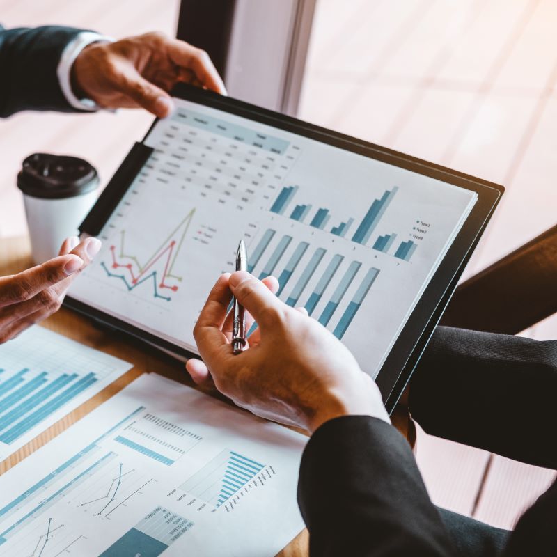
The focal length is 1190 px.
Prompt: How long is the takeaway coffee cup at (55, 199) please? Round it.
Response: 0.1 meters.

Prompt: Depth comparison between the pen at (237, 306) and the takeaway coffee cup at (55, 199): which is farther?
Response: The takeaway coffee cup.

Prompt: Planning a pinch grasp: is the takeaway coffee cup at (55, 199) narrower than the 0.05 meters finger gap? Return a boolean.
Response: False

Prompt: Estimate depth: the black plastic lid. Round it.
Response: 1.2 meters.

